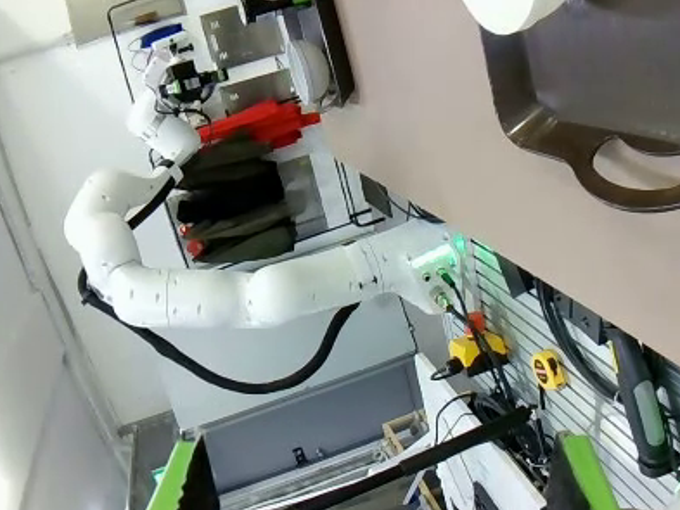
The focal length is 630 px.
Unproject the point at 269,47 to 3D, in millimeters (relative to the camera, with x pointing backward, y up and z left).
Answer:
(-3897, 1340, 466)

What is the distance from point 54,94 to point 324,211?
2.159 m

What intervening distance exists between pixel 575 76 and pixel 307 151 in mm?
4243

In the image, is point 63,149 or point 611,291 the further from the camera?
point 63,149

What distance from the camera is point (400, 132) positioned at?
78.4 cm

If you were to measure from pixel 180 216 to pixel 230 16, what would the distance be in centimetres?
138.8

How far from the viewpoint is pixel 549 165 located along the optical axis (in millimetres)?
454

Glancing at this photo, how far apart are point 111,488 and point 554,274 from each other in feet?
13.814

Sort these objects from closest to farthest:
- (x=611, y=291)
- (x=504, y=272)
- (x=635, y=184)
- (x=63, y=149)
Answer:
(x=635, y=184)
(x=611, y=291)
(x=504, y=272)
(x=63, y=149)

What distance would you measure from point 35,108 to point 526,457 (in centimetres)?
370.5

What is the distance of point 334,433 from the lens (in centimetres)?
506.7

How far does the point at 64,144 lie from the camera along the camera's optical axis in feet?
12.362

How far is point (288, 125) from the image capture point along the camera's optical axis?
407.7 cm

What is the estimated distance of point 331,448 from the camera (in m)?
5.115

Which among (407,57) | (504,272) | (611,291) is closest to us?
(611,291)

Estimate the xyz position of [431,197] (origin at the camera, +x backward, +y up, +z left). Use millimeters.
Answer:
(-749, 69, -110)

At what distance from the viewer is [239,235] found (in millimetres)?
4350

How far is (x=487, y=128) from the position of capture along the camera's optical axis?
53.7 centimetres

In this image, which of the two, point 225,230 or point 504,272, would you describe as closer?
point 504,272

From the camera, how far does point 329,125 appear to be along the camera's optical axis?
1198 mm

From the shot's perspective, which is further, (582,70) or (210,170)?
(210,170)

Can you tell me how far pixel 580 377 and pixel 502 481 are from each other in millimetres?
373

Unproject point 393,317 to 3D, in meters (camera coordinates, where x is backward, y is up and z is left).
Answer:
(-4.861, -0.485, -0.416)
